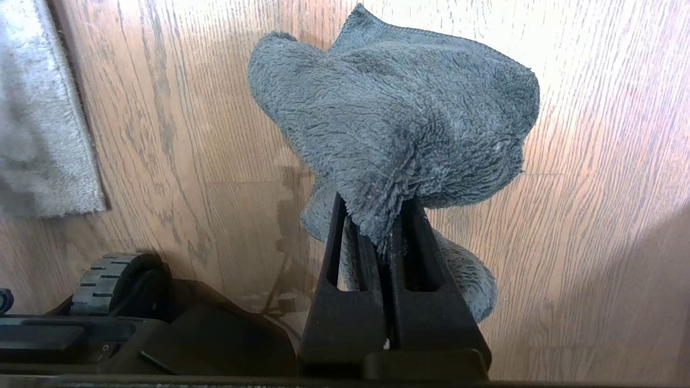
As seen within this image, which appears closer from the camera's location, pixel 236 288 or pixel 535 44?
pixel 535 44

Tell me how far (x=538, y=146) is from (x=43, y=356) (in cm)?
58.1

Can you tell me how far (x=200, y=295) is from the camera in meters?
0.567

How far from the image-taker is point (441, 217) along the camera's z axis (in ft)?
1.597

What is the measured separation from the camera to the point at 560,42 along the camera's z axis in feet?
1.290

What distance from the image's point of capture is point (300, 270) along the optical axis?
54.0 centimetres

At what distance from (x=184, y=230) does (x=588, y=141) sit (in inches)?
22.49

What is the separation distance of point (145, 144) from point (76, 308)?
0.225 m

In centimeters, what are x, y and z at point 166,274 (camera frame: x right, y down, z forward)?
(-28.8, 12.4, 54.4)

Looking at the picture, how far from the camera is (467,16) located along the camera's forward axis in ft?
1.288

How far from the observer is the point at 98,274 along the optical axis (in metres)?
0.453

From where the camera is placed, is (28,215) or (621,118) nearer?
(621,118)

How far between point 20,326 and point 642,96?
2.391 ft

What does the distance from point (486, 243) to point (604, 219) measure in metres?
0.158

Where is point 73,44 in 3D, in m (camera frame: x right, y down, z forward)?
(-0.351, -0.193, 0.437)

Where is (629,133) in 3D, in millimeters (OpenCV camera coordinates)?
(345, -76, 427)

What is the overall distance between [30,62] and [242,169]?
0.287 metres

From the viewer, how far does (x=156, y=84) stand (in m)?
0.451

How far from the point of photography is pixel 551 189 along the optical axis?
1.503 ft

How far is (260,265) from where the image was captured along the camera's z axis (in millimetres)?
542

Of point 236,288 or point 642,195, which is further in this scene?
point 236,288
